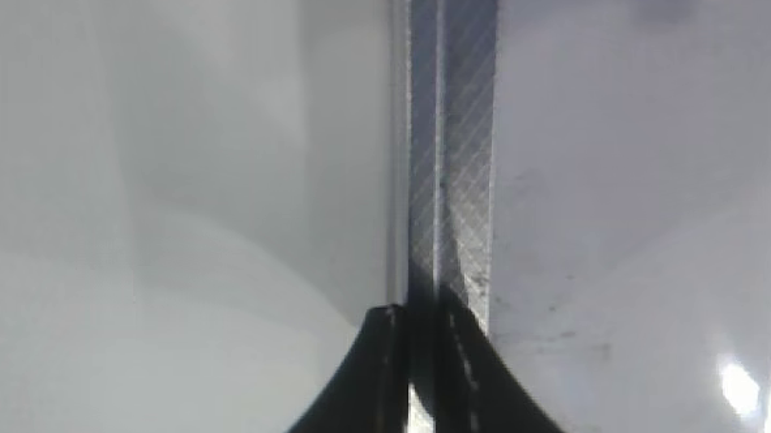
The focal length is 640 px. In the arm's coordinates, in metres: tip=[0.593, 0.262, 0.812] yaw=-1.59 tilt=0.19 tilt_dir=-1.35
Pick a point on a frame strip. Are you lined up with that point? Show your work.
Frame strip: pixel (422, 339)
Where the gripper would land: (396, 299)
Offset right in the image ~ 0.002 m
Offset up in the image ~ 0.002 m
Image right, in the arm's axes = (cos(yaw), sin(yaw)) = (cos(-1.59), sin(-1.59)) = (-0.019, -1.000)
Image up, in the arm's axes = (-sin(yaw), cos(yaw)) = (1.000, -0.019)
Move = offset right * image right + offset up * image up = 0.002 * (-0.019, -1.000) + 0.002 * (1.000, -0.019) = (0.002, -0.002) m
New position = tip + move = (0.593, 0.262) + (0.002, -0.002) = (0.595, 0.260) m
Distance to move = sqrt(0.002**2 + (-0.002)**2) = 0.003 m
Lined up (within 0.02 m)? 0.003 < 0.02, so yes
